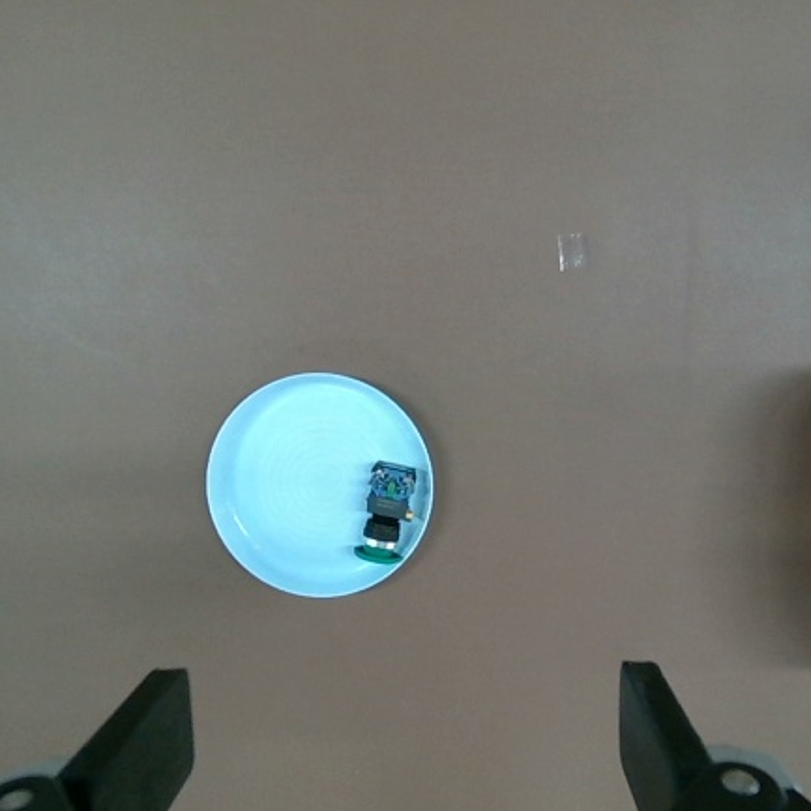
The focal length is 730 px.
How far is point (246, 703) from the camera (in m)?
0.617
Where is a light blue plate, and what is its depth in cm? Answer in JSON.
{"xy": [296, 450], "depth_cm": 59.5}
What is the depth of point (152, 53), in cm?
57.5
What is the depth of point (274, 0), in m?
0.570
